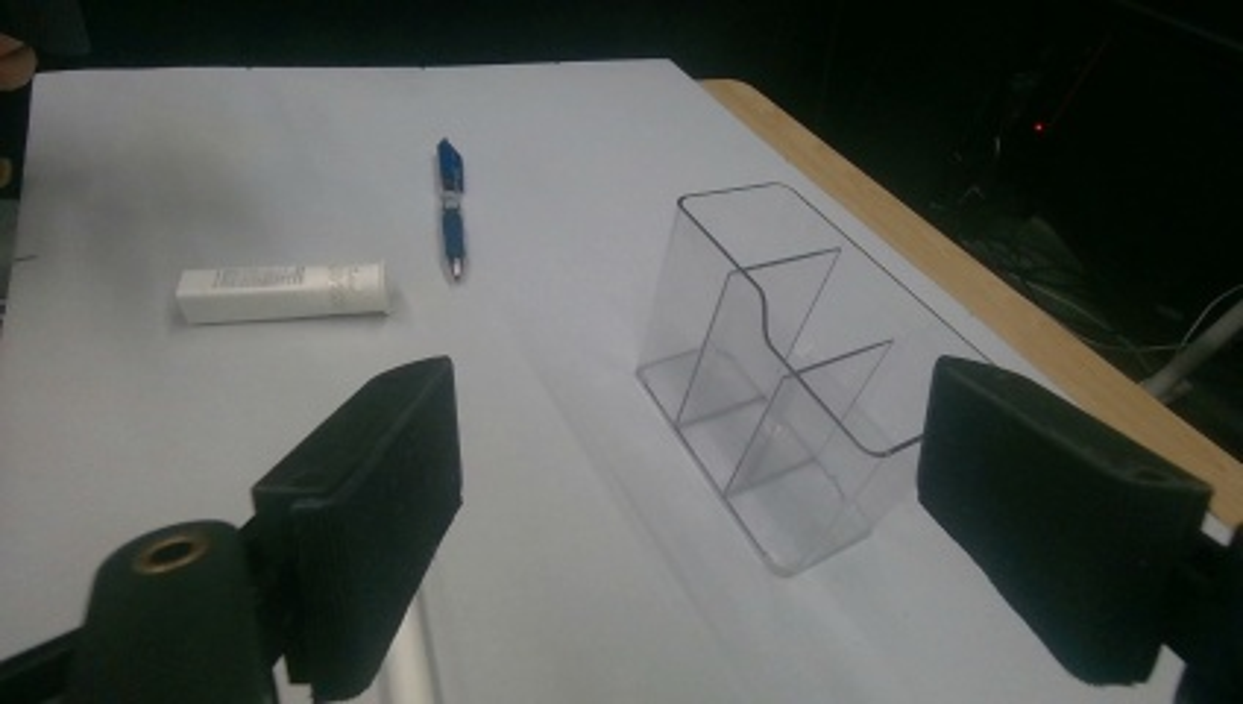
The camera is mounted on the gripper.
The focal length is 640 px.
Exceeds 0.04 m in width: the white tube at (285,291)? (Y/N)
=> N
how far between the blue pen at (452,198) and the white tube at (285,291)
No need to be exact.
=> Approx. 13 cm
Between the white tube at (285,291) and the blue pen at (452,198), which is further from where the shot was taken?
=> The blue pen
